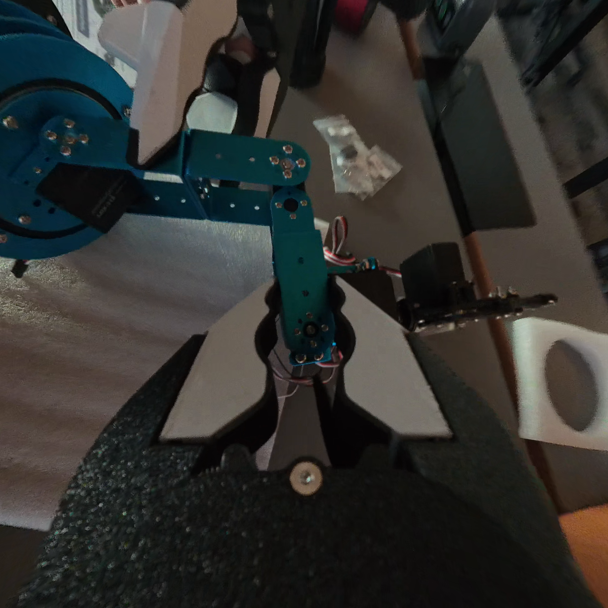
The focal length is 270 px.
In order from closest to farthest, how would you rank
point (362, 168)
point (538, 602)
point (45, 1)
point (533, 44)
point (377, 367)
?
point (538, 602) < point (377, 367) < point (45, 1) < point (362, 168) < point (533, 44)

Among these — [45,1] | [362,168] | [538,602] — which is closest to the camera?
[538,602]

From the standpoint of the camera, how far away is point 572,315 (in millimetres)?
307

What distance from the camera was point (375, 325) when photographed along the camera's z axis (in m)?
0.097

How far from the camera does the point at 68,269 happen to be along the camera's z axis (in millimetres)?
215

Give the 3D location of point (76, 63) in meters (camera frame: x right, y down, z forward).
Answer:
(-0.107, -0.113, 0.131)

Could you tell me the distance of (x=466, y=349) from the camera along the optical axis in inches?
10.63

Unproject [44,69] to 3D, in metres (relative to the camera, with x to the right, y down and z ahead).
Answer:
(-0.113, -0.102, 0.121)

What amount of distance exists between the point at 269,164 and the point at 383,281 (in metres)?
0.092

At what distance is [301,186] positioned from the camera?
0.507 feet

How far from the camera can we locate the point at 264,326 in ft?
0.327

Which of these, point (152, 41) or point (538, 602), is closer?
point (538, 602)

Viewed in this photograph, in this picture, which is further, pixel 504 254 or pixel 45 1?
pixel 504 254

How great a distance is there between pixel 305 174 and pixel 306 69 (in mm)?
233

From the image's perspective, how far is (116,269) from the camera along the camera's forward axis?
0.729ft

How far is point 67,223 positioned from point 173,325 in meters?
0.094

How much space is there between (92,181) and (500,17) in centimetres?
242.4

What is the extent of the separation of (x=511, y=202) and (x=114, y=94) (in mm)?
403

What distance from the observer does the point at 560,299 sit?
30.9cm

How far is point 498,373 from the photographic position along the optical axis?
270 millimetres

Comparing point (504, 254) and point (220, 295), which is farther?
point (504, 254)

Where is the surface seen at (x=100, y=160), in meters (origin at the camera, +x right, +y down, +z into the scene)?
(-0.098, -0.069, 0.133)

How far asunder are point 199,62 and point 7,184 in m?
0.107
